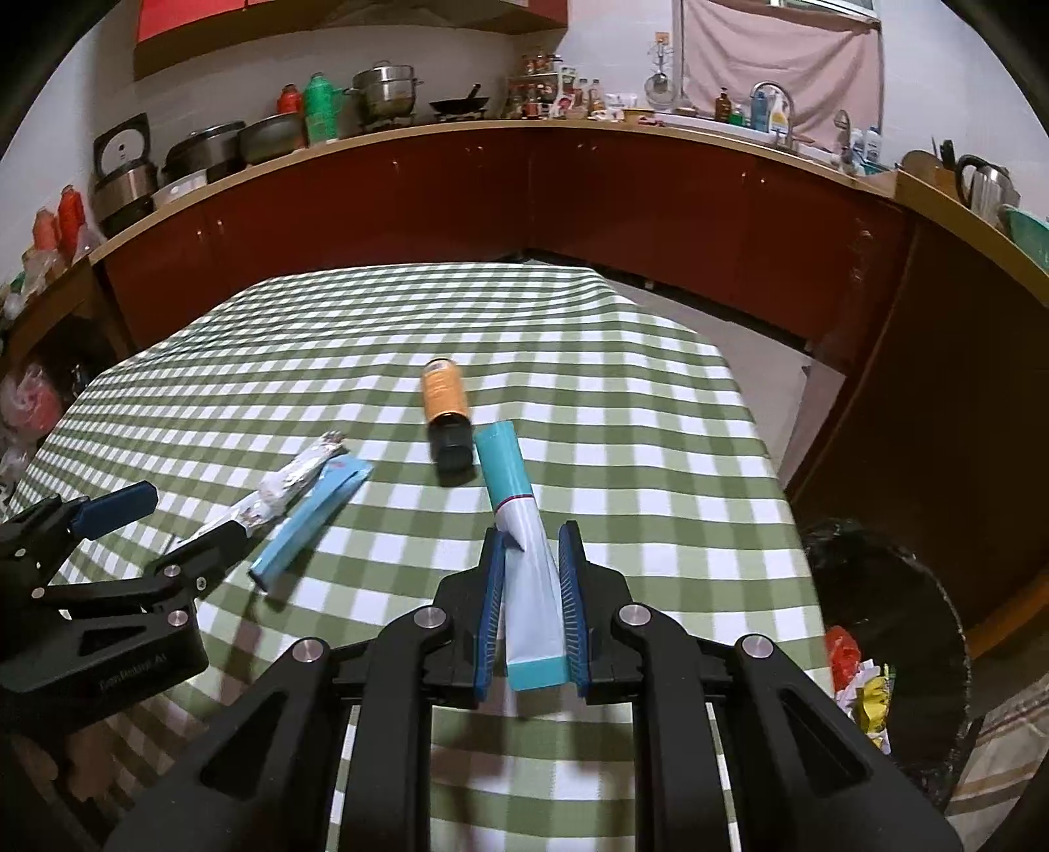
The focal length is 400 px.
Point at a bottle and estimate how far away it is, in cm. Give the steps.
Location: (450, 430)
Endpoints: (426, 418), (468, 412)
Apparent span = √((468 − 426)² + (418 − 412)²) = 42 px
Real span ≈ 2.1 cm
Depth = focal length × real span ÷ apparent span = 400 × 2.1 ÷ 42 = 20.0 cm
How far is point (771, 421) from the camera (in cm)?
109.0
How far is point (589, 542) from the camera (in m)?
0.157
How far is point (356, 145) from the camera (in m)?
0.970
